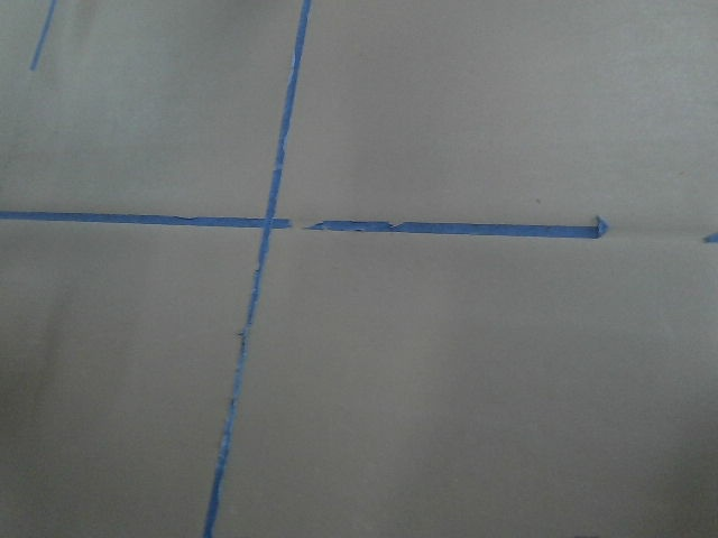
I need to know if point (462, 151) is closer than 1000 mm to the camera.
Yes.
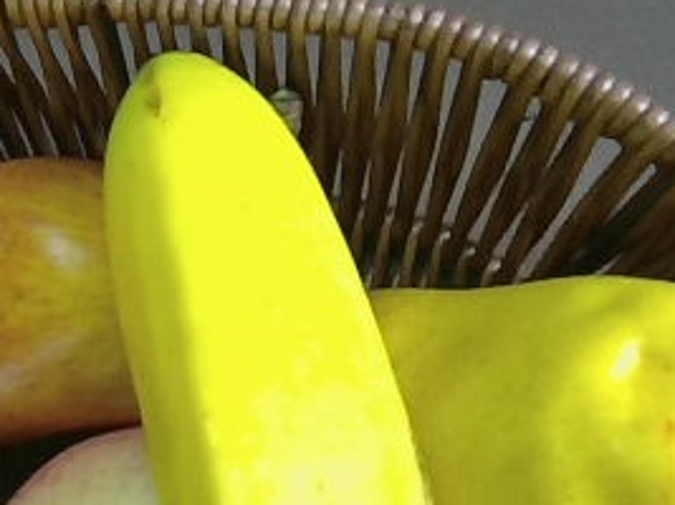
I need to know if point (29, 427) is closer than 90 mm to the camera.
No.
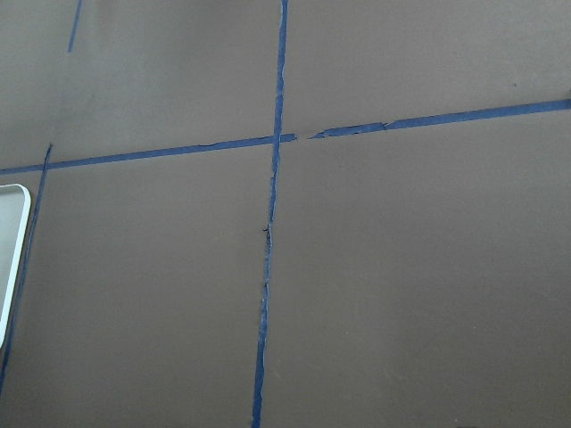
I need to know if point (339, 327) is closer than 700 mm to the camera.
Yes.
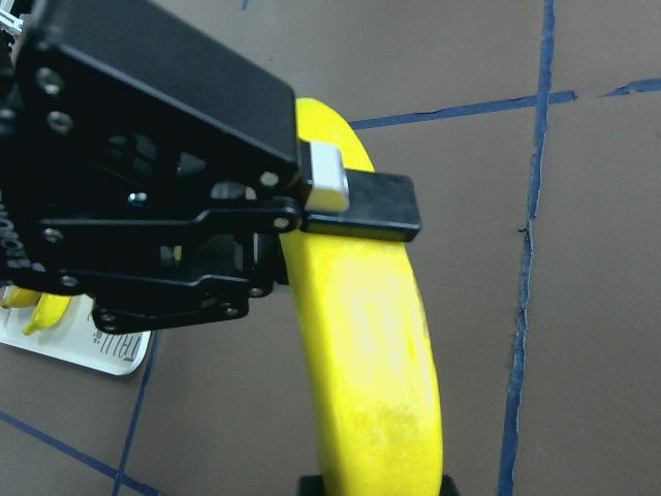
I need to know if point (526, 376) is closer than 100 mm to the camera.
No.
